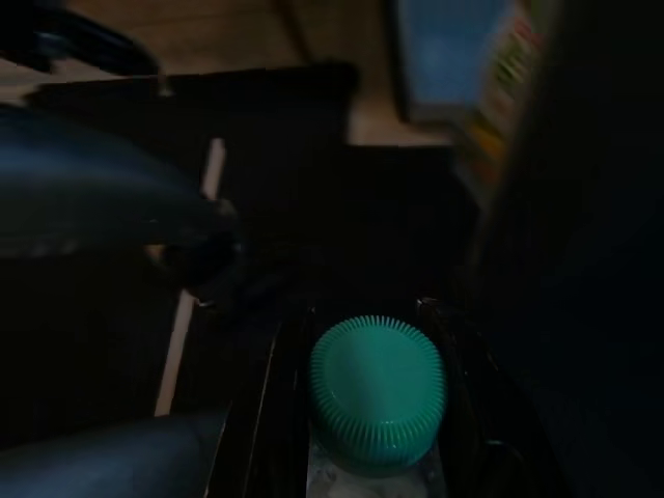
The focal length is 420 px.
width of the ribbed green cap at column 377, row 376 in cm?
Approx. 2.5 cm
